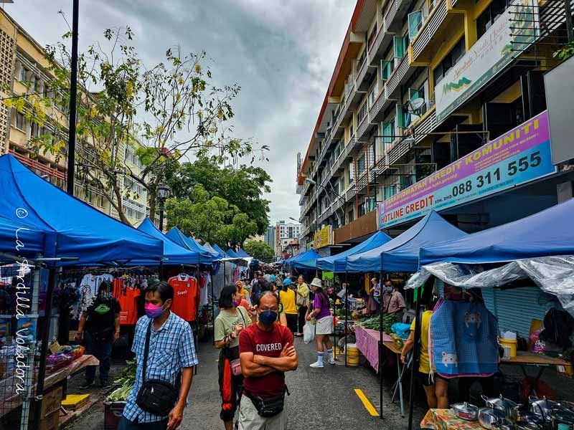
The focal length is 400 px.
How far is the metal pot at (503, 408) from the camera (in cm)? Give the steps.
Edge pixels: (483, 397), (518, 416)
True size ≈ 40.7 cm
Size in pixels = √((518 − 483)² + (416 − 397)²) = 40 px
Depth = focal length × true size / size in pixels = 400 × 40.7 / 40 = 407.0 cm
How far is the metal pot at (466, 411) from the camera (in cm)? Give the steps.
Edge pixels: (451, 406), (477, 415)
True size ≈ 29.4 cm
Size in pixels = √((477 − 451)² + (415 − 406)²) = 28 px
Depth = focal length × true size / size in pixels = 400 × 29.4 / 28 = 420.0 cm
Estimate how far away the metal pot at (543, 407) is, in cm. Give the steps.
Edge pixels: (529, 398), (560, 406)
True size ≈ 31.2 cm
Size in pixels = √((560 − 529)² + (406 − 398)²) = 32 px
Depth = focal length × true size / size in pixels = 400 × 31.2 / 32 = 390.0 cm
